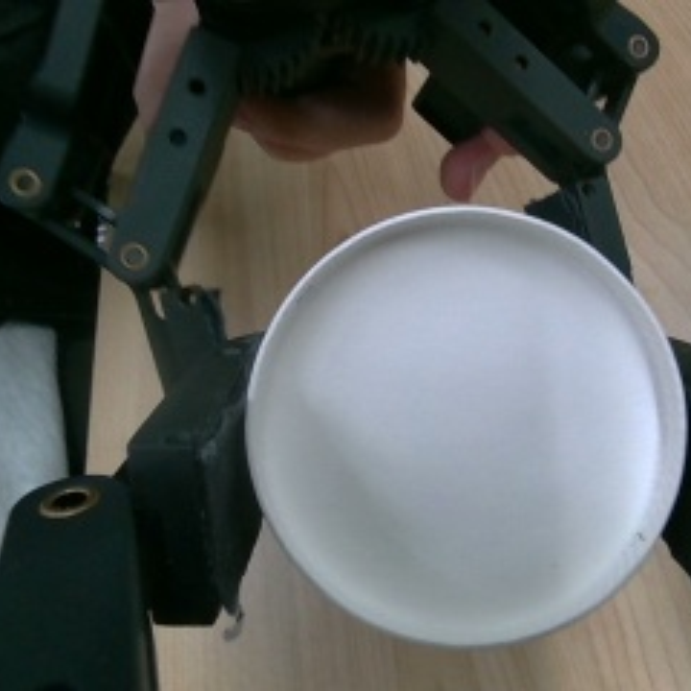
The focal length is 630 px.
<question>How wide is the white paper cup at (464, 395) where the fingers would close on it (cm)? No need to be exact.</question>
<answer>Approx. 5 centimetres</answer>
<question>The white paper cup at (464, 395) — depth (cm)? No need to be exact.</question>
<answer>Approx. 8 centimetres</answer>
